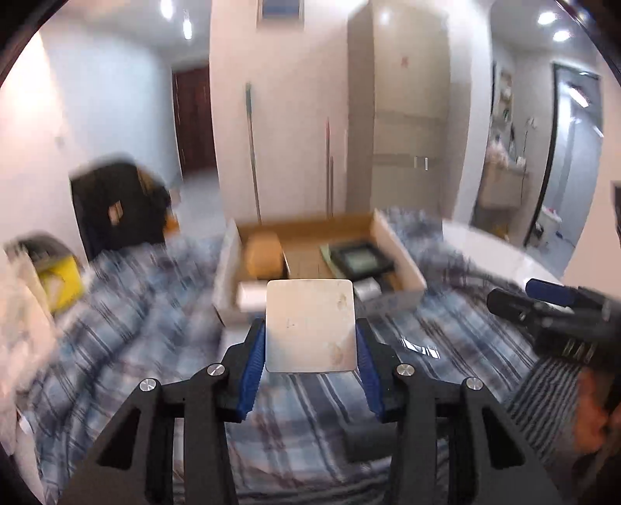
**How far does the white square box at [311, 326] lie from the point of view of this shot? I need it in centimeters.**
approximately 11.5 centimeters

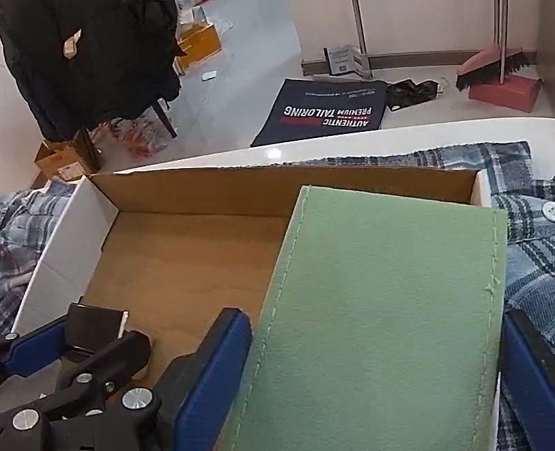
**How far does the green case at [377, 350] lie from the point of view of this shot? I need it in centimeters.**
approximately 10.9 centimeters

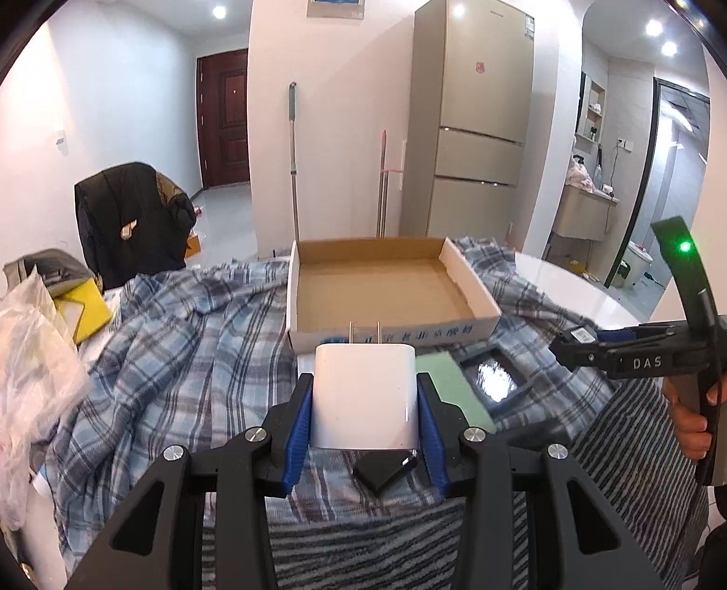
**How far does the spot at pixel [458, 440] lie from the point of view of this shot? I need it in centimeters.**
approximately 6.9 centimeters

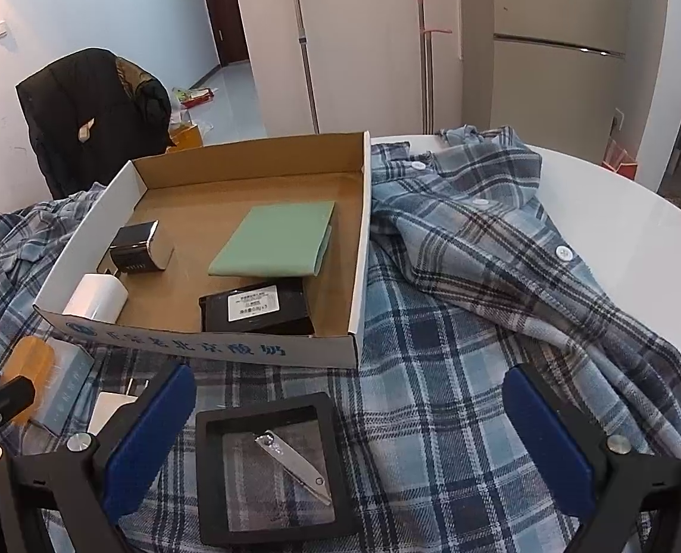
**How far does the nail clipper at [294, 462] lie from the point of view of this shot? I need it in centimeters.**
approximately 15.9 centimeters

